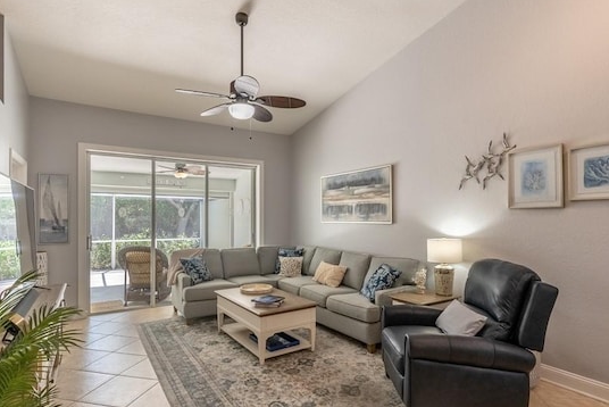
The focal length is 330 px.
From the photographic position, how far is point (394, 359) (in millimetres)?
2307

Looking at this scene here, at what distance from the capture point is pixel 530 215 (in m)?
2.96

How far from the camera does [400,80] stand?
4210 millimetres

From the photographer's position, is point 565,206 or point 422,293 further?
point 422,293

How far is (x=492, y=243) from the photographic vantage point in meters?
3.23

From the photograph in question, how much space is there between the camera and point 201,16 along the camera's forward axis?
3.23m

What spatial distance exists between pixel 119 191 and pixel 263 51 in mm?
2904

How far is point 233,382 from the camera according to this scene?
8.75 feet

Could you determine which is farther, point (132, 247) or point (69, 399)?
point (132, 247)

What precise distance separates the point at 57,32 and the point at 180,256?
2.94 meters

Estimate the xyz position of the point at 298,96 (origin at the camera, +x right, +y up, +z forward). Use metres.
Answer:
(-0.09, 1.58, 5.00)

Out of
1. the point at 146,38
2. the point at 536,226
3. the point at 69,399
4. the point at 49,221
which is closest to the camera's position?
the point at 69,399

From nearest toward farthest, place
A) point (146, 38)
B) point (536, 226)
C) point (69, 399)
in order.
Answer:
point (69, 399) → point (536, 226) → point (146, 38)

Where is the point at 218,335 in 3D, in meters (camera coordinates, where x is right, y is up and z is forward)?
(-0.97, -1.49, 3.71)

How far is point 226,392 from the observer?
2.51 m

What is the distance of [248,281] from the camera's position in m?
4.68

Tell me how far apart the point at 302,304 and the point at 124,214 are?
127 inches

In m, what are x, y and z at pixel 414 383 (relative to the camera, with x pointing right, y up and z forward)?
(0.69, -1.13, 2.06)

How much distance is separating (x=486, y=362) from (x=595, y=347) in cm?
122

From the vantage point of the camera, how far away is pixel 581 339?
2.63 m

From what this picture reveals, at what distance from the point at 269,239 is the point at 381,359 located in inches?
133

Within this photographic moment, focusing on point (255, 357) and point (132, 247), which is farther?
point (132, 247)

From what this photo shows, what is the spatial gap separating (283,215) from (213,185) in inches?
56.0
